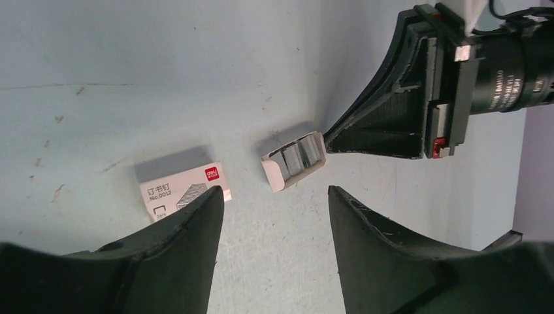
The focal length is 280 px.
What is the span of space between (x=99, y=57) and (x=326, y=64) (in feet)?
0.590

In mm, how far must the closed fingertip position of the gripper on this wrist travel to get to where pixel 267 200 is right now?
98

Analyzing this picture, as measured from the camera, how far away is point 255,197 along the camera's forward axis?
238mm

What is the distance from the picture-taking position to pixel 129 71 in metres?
0.174

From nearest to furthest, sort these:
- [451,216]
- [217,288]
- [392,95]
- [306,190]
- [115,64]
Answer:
[115,64]
[392,95]
[217,288]
[306,190]
[451,216]

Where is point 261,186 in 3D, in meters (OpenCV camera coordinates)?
(-0.014, 0.024, 0.240)

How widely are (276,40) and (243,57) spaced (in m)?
0.034

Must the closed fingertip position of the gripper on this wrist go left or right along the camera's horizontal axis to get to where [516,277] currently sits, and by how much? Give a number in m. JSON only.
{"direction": "right", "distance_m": 0.033}

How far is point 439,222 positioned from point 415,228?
0.062 m

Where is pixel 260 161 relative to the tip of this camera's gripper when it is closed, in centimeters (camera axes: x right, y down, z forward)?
(-1.3, -1.5, 8.5)

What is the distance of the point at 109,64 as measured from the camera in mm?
168

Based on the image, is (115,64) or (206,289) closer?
(206,289)

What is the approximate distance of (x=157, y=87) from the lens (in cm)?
18.4

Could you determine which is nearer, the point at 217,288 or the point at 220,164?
the point at 220,164

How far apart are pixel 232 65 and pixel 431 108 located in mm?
146

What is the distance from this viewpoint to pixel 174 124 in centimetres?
19.4

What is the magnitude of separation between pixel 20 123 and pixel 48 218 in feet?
0.180

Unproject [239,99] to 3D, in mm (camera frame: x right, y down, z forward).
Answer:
(-30, -46, 218)

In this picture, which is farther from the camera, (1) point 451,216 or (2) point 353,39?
(1) point 451,216

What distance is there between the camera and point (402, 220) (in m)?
0.367

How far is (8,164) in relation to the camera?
14.9 cm

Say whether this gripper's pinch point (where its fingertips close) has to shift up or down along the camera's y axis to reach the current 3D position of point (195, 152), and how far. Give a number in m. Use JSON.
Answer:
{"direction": "up", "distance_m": 0.022}

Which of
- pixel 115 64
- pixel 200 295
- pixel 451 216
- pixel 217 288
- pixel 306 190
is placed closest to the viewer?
pixel 200 295

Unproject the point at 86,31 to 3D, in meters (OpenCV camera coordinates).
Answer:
(-0.110, -0.072, 0.160)

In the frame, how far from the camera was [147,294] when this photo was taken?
6.4cm

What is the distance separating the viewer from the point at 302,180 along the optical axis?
0.264m

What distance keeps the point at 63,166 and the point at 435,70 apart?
236 millimetres
